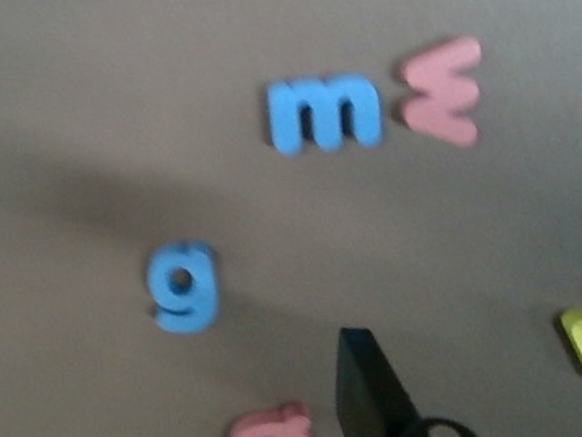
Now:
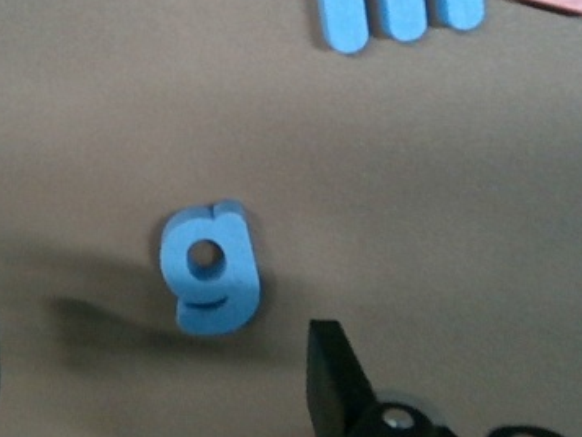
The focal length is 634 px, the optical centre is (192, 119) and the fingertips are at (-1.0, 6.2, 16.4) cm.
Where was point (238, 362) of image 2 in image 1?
[196, 352]
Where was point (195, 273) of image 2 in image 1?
[172, 289]
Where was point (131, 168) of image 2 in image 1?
[131, 212]
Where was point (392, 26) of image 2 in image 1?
[318, 141]
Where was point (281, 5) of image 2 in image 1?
[241, 113]
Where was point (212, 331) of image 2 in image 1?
[180, 330]
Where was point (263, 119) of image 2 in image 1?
[227, 191]
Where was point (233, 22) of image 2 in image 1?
[208, 121]
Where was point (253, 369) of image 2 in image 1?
[207, 357]
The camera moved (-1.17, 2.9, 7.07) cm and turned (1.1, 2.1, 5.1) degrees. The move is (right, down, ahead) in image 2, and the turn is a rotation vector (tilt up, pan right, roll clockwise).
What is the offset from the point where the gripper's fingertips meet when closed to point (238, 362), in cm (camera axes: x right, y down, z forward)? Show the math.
In image 1: (196, 352)
Lens distortion: small
Without the rotation = (196, 352) rotated by (-1.1, -2.1, -5.1) degrees = (194, 366)
Parallax in x = 194 - 238 = -44 px
Pixels from centre = 194 - 192 = 2 px
Depth = (focal length · move right - pixels from centre · move ahead) / parallax = (634 · (-1.17) - 2 · 7.07) / (-44) = (-741.78 - 14.14) / (-44) = -755.92 / (-44) = 17.2 cm
Right of the camera = (x - centre x) · depth / focal length = (238 - 192) · 17.2 / 634 = 1.2 cm
Down from the camera = (y - centre y) · depth / focal length = (362 - 119) · 17.2 / 634 = 6.6 cm
From the fingertips = (right, down, depth) - fingertips = (1.2, 6.6, 17.2) - (-1.0, 6.2, 16.4) = (2.2, 0.4, 0.8) cm
Is that point where the fingertips would close? maybe
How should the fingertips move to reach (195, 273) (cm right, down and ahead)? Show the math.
In image 1: (172, 289)
Lens distortion: small
Without the rotation = (172, 289) rotated by (-1.1, -2.1, -5.1) degrees = (164, 305)
Parallax in y = 305 - 273 = 32 px
Pixels from centre = 305 - 119 = 186 px
Depth = (focal length · move down - pixels from centre · move ahead) / parallax = (634 · 2.9 - 186 · 7.07) / 32 = (1838.6 - 1315.02) / 32 = 523.58 / 32 = 16.4 cm
Right of the camera = (x - centre x) · depth / focal length = (195 - 192) · 16.4 / 634 = 0.1 cm
Down from the camera = (y - centre y) · depth / focal length = (273 - 119) · 16.4 / 634 = 4.0 cm
From the fingertips = (right, down, depth) - fingertips = (0.1, 4.0, 16.4) - (-1.0, 6.2, 16.4) = (1.1, -2.2, 0.0) cm
Is that point where the fingertips would close? no
